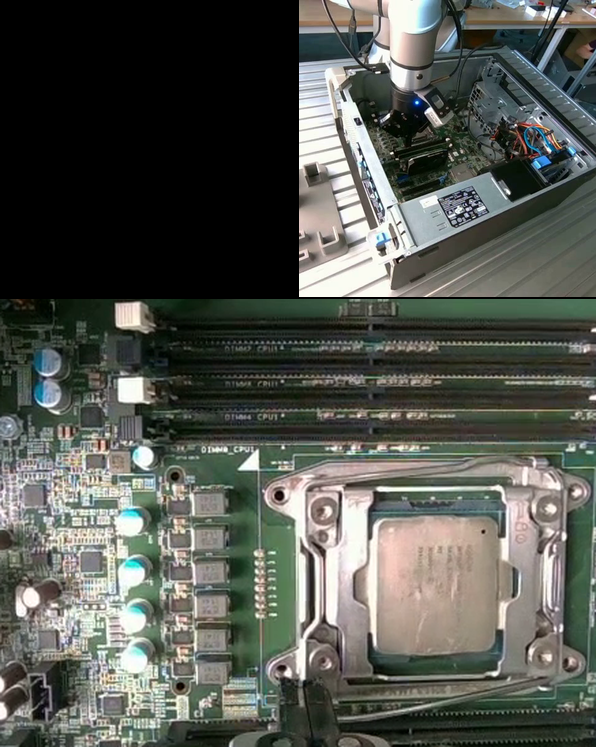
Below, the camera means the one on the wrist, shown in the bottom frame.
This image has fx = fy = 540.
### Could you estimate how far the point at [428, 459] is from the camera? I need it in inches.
6.7 in, roughly.

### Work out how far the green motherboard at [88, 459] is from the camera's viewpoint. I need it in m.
About 0.164 m.

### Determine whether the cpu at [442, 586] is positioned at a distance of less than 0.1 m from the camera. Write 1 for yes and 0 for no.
0

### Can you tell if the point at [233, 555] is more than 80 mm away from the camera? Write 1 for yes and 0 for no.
1

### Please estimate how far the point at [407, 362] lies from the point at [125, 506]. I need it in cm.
Looks like 9.8 cm.

